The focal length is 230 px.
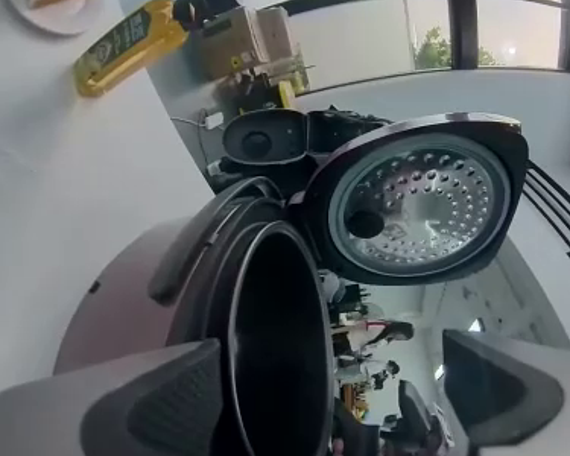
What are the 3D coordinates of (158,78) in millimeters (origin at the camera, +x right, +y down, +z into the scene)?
(-836, -925, 1258)

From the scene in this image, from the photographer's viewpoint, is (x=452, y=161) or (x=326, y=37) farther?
(x=326, y=37)

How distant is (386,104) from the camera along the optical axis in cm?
217.7

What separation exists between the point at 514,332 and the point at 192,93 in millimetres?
3825

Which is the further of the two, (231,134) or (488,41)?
(488,41)

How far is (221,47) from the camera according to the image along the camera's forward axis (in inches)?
61.83

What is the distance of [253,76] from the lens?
2.15m

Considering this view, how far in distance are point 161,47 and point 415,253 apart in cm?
39.7

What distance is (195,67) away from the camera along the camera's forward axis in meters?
1.59

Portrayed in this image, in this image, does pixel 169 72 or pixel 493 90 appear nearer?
pixel 169 72

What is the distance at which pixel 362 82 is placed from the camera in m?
2.18

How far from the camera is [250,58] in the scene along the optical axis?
5.261ft

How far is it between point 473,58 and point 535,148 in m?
1.61

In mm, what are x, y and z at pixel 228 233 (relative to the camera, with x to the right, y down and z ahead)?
(-40, 4, 165)

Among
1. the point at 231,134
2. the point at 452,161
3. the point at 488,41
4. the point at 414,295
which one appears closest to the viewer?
the point at 452,161

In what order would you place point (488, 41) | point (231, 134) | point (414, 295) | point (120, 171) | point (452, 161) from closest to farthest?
point (452, 161)
point (120, 171)
point (231, 134)
point (488, 41)
point (414, 295)

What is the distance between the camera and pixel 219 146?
1.87 m

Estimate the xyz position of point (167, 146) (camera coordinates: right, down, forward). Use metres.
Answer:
(-0.192, -0.128, 0.351)

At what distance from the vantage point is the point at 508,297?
173.5cm

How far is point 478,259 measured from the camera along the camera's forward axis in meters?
0.26

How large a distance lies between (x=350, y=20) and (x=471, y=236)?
275.1 centimetres

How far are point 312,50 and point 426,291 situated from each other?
4.99 meters

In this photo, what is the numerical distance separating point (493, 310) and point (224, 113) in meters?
3.78
